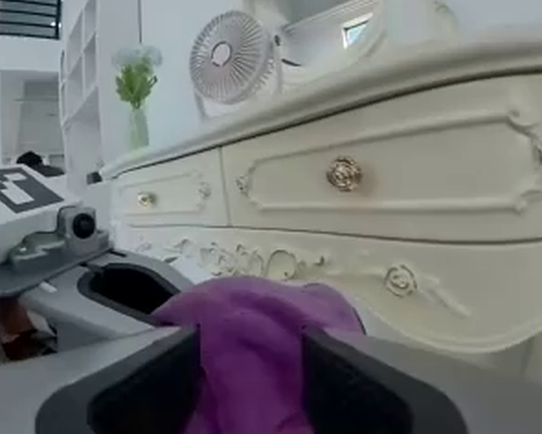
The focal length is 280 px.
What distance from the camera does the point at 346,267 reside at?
0.917ft

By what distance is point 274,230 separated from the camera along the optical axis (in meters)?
0.355

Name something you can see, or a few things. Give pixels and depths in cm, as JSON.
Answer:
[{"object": "cloth", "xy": [250, 383], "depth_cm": 11.4}]

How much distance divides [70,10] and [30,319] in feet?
12.881

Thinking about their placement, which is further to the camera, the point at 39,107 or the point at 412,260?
the point at 39,107

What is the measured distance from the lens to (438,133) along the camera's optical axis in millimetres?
194

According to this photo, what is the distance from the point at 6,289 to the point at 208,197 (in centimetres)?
32.9

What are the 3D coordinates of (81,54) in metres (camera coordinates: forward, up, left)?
(1.275, 0.968, 1.130)

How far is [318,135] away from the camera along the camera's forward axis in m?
0.278

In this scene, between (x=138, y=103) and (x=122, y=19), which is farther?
(x=122, y=19)

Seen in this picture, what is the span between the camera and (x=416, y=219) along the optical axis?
0.221m

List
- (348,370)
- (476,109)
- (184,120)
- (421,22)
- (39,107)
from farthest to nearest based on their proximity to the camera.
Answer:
(39,107)
(184,120)
(421,22)
(476,109)
(348,370)

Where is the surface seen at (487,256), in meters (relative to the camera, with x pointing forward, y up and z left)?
(0.188, -0.033, -0.167)

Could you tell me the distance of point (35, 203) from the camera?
0.477ft

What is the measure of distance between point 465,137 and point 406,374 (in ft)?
0.608

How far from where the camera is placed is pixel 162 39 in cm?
111.6

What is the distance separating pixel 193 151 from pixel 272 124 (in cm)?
17.3

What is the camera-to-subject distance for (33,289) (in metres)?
0.121
